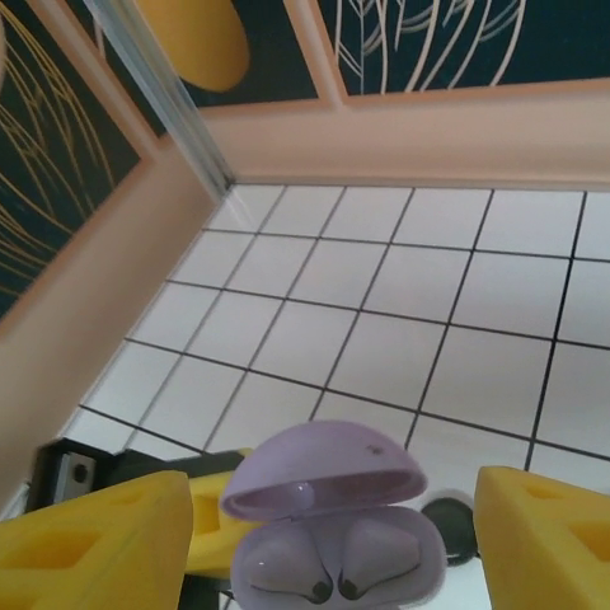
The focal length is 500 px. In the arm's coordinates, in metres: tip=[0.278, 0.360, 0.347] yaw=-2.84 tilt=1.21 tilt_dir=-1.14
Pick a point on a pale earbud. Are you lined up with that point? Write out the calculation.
Pale earbud: pixel (381, 553)
Where the gripper would land, going straight down: (366, 532)
Gap right in the image ~ 0.002 m
Gap up in the image ~ -0.004 m
Image right, in the arm's axes = (cos(yaw), sin(yaw)) = (cos(-2.84), sin(-2.84)) = (-0.955, -0.297)
Image up, in the arm's axes = (-sin(yaw), cos(yaw)) = (0.297, -0.955)
Move = gap right * image right + gap up * image up = 0.002 * (-0.955, -0.297) + (-0.004) * (0.297, -0.955) = (-0.003, 0.003) m
Goal = tip + move = (0.278, 0.360) + (-0.003, 0.003) = (0.275, 0.363) m
Distance to move = sqrt((-0.003)**2 + 0.003**2) = 0.004 m
Lined up (within 0.02 m)? 0.004 < 0.02, so yes
